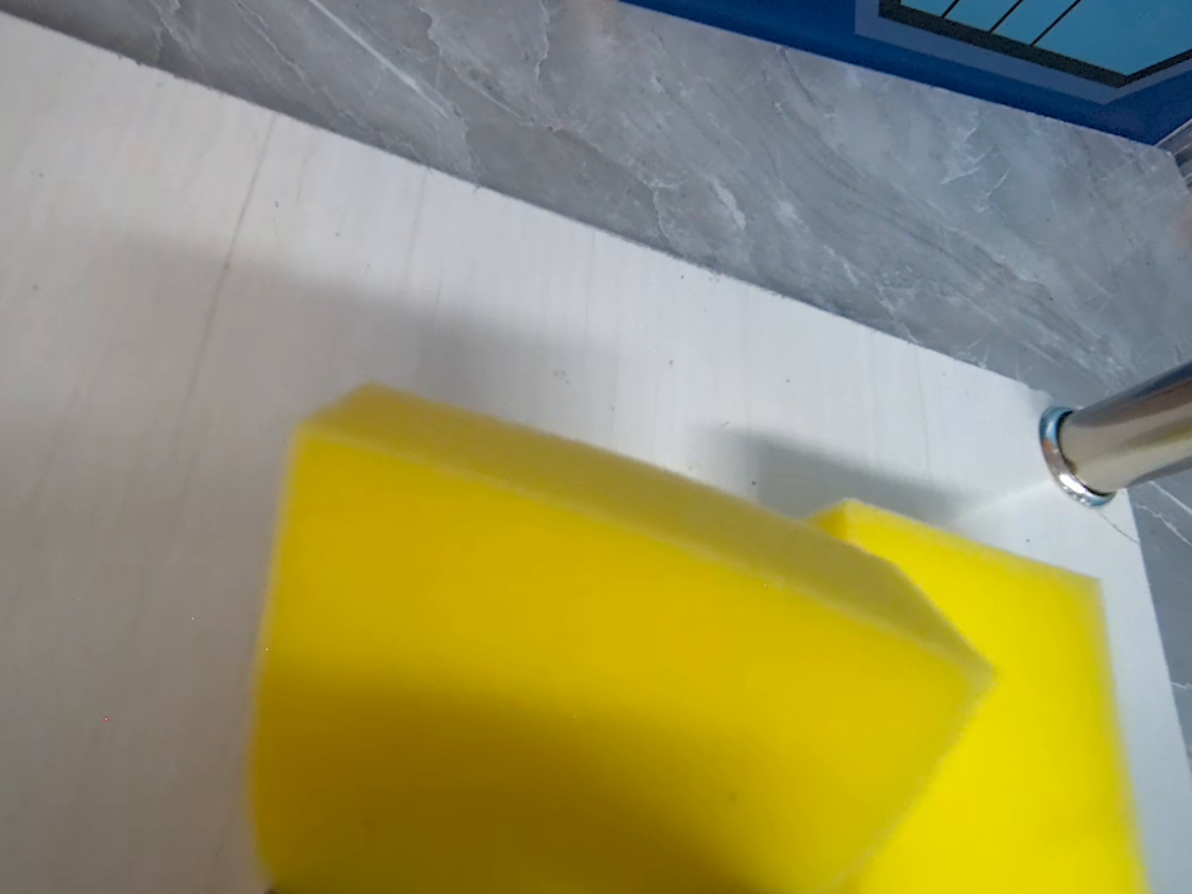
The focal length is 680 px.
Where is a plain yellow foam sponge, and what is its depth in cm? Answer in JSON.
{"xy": [614, 706], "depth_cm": 6.8}
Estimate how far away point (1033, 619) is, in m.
0.145
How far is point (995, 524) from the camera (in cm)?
19.2
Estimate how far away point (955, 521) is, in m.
0.187
